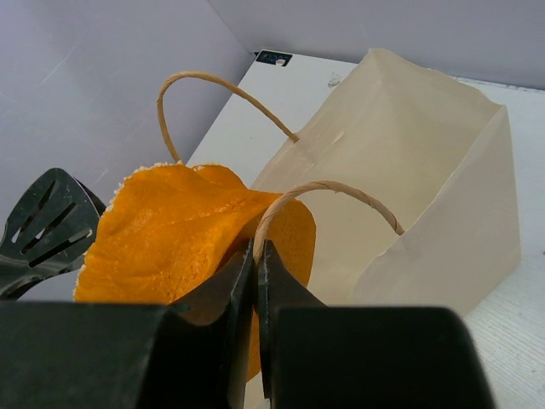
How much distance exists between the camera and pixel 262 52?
846 millimetres

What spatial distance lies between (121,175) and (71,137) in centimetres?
13.4

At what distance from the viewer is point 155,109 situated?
0.773m

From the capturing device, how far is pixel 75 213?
0.160m

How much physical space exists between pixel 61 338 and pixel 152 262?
0.382ft

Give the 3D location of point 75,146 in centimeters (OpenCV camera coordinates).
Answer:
(-40.9, -13.1, 68.4)

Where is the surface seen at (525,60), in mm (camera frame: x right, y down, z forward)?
(358, -211, 466)

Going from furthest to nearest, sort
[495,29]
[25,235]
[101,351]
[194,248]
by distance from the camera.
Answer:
[495,29]
[25,235]
[194,248]
[101,351]

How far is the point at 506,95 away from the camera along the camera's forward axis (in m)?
0.502

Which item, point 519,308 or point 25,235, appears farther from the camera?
point 519,308

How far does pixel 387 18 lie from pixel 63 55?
0.583 metres

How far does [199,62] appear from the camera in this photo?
806 mm

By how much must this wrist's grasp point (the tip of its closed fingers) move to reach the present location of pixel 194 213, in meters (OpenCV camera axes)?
(-0.030, -0.015, 0.005)

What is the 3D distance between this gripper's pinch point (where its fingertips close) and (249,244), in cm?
1.6

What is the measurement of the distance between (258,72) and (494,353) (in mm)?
735

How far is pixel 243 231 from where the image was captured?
5.59 inches

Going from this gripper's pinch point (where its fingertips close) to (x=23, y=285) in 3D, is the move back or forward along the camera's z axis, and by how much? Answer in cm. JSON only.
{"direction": "forward", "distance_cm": 2.8}

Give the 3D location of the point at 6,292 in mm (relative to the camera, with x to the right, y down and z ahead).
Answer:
(-147, 46, 182)

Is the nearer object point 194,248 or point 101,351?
point 101,351

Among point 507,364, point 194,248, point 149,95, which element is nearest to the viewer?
point 194,248

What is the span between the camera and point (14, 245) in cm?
17.0

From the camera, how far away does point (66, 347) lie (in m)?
0.032

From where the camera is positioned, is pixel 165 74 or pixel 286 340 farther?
pixel 165 74

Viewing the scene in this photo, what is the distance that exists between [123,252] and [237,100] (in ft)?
2.431

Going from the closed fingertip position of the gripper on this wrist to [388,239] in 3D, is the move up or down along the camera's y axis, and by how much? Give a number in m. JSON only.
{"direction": "down", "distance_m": 0.029}

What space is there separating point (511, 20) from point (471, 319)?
1.271 ft

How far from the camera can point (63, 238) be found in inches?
6.50
